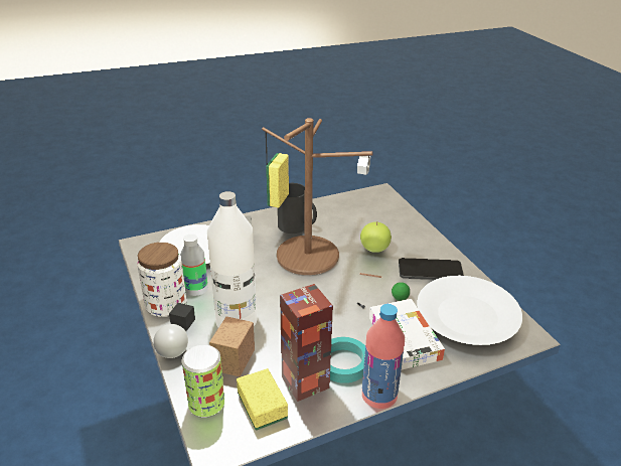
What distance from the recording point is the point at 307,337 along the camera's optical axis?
1071mm

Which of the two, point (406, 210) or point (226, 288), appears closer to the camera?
point (226, 288)

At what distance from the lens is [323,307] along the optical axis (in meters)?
1.055

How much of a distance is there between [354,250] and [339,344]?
0.358 meters

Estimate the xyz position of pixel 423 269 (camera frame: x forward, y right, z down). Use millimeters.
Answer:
(1478, 274, 89)

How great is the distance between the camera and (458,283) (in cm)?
142.1

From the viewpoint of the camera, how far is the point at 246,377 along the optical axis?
3.766ft

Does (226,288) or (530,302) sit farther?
(530,302)

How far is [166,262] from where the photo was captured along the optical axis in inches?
50.05

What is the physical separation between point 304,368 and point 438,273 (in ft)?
1.639

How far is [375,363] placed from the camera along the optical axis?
1.078 m

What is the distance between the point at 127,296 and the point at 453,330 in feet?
6.123

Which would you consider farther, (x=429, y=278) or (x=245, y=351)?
(x=429, y=278)

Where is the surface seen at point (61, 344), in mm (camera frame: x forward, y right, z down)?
(2543, -1000, 451)

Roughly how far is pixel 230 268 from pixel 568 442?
1579mm

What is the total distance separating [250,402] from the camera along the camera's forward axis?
1101 mm

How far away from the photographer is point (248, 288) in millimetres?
1251
